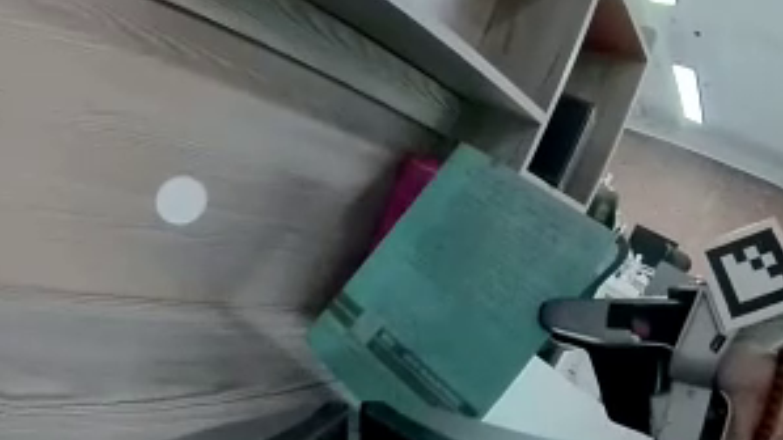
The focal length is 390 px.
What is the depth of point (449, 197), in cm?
36.9
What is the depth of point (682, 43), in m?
2.67
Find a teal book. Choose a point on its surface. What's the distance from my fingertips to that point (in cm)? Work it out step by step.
Where the fingertips would meet: pixel (374, 396), depth ≈ 11.0 cm
Teal book: pixel (438, 318), depth ≈ 33.5 cm
Forward = object depth - fingertip depth = 33.5 - 11.0 = 22.5 cm
Right of the fingertips ≈ 7.2 cm
Down from the fingertips ≈ 3.7 cm
Total distance = √(forward² + right² + down²) = √(22.5² + 7.2² + 3.7²) = 23.9 cm
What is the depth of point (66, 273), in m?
0.32
